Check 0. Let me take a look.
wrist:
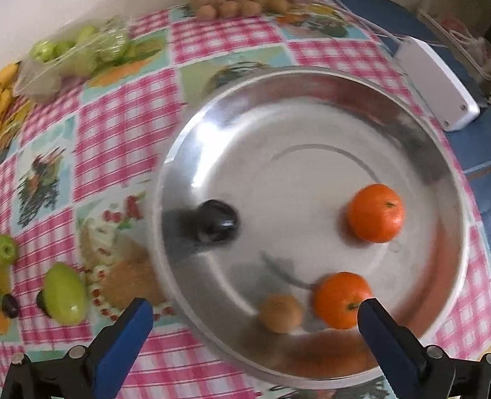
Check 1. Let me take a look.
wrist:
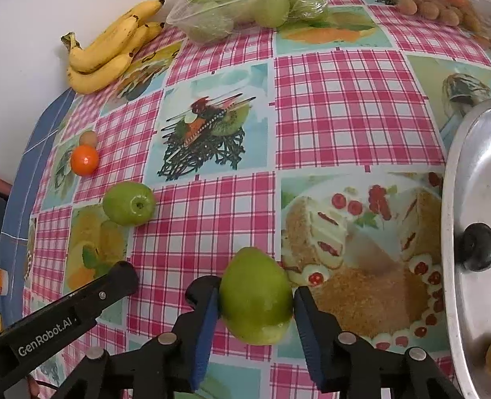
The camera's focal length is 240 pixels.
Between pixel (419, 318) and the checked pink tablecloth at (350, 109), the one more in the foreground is pixel (419, 318).
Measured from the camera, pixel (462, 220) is 10.3 centimeters away.
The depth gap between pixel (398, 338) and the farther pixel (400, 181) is 3.1 centimeters.
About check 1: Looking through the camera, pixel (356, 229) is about 13.2 centimeters away.
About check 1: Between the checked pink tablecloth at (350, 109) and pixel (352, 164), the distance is 4.7 centimeters.
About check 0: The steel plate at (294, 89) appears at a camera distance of 18.4 centimeters.
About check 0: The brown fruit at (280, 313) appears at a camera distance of 13.1 centimeters.
